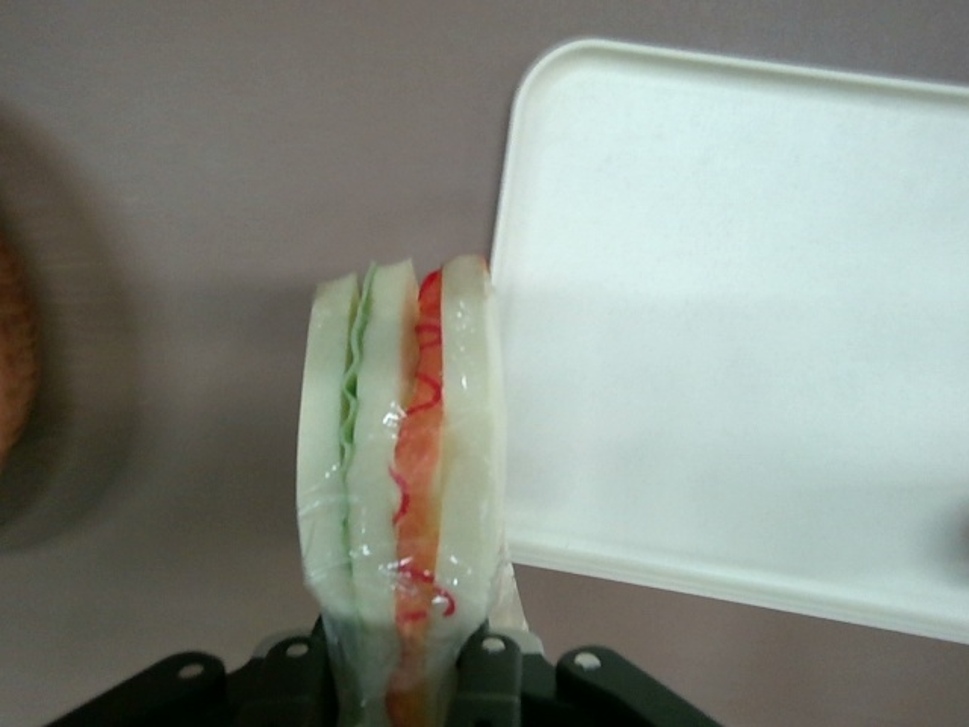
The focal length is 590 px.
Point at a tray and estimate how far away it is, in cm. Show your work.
Pixel: (732, 256)
Endpoints: (730, 59), (730, 599)
Size in the image = 599 - 59 = 540 px
True size ≈ 28.4 cm
Distance from the camera = focal length * true size / size in the image = 590 * 28.4 / 540 = 31.0 cm
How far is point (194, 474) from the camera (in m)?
0.353
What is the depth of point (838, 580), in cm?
32.9
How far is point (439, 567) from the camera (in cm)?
12.3
